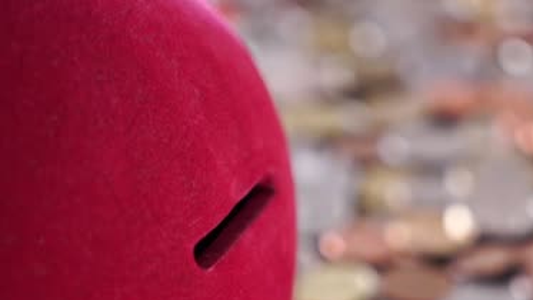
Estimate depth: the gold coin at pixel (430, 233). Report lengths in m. 0.467 m.
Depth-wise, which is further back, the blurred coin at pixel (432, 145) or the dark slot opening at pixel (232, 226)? The blurred coin.
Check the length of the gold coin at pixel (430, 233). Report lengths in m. 0.022 m.
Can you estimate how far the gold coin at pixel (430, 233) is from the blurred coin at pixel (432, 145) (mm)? 48 mm.
